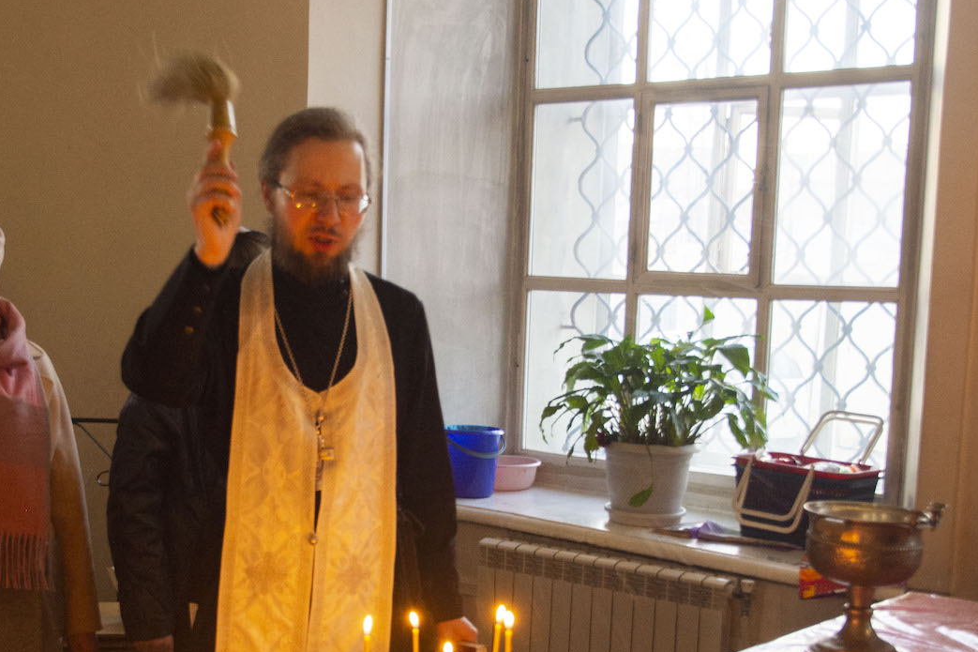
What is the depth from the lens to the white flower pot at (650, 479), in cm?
393.8
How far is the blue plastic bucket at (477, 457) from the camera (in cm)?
434.8
